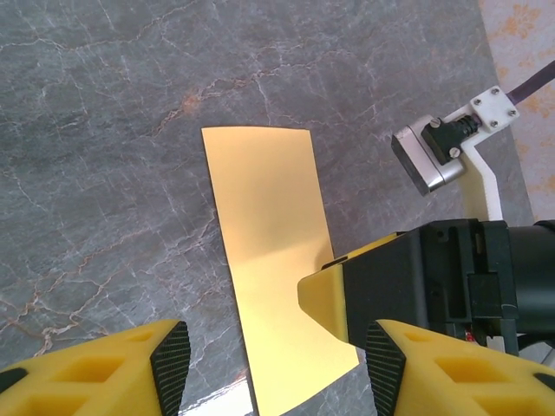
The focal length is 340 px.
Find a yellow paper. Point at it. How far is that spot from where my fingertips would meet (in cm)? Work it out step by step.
Where the fingertips would meet: at (277, 335), depth ~ 9.4 cm
Yellow paper: at (263, 166), depth ~ 24.8 cm
Forward = object depth - fingertip depth = 24.8 - 9.4 = 15.4 cm
Right of the fingertips ~ -0.9 cm
Down from the fingertips ~ -6.5 cm
Total distance = sqrt(forward**2 + right**2 + down**2) = sqrt(15.4**2 + (-0.9)**2 + (-6.5)**2) = 16.7 cm
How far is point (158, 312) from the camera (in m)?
0.189
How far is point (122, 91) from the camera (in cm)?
19.8
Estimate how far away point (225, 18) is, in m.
0.251
